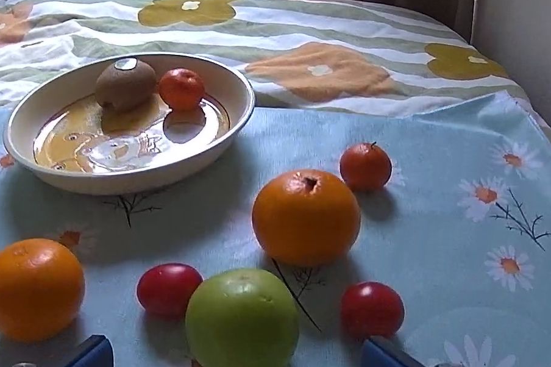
Do you know how wide the small tangerine at (364,165) is? No need to be exact.
Answer: 0.04 m
How far does the camera sit from the small tangerine at (364,165)?
A: 0.30 m B: 0.56 m C: 0.16 m
Answer: A
What's the camera depth reading for the blue daisy tablecloth at (503,226)?
A: 0.29 m B: 0.09 m C: 0.13 m D: 0.20 m
Answer: A
